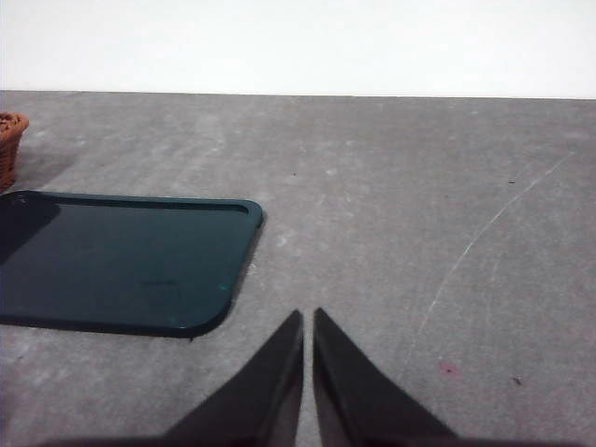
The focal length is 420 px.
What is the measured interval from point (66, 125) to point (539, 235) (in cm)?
61.1

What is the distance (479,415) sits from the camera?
0.724 ft

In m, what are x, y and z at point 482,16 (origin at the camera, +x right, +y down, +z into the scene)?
(0.266, -0.299, 0.606)

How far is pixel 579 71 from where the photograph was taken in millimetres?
622

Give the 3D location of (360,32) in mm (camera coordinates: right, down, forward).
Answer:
(95, -291, 642)

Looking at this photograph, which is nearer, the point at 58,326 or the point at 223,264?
the point at 58,326

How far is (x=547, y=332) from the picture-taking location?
26.5 centimetres

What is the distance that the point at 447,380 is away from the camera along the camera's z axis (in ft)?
0.784

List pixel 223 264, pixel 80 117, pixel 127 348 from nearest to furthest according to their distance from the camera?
pixel 127 348
pixel 223 264
pixel 80 117

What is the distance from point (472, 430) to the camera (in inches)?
8.42

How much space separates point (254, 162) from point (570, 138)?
15.43 inches

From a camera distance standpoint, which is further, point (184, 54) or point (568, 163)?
point (184, 54)

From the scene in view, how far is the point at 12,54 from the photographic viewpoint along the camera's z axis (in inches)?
29.43

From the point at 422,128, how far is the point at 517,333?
35.7 centimetres

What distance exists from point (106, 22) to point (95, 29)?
0.023 m

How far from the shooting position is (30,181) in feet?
1.533

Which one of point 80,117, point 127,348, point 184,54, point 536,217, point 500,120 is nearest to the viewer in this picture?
point 127,348

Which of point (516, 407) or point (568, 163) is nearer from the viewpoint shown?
point (516, 407)

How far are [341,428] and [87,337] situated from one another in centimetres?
24.8

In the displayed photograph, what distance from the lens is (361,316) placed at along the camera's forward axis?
283 millimetres

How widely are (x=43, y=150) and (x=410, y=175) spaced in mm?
452

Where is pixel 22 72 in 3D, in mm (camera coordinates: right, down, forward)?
(-491, -271, 763)

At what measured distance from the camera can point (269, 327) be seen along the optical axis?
27.8cm
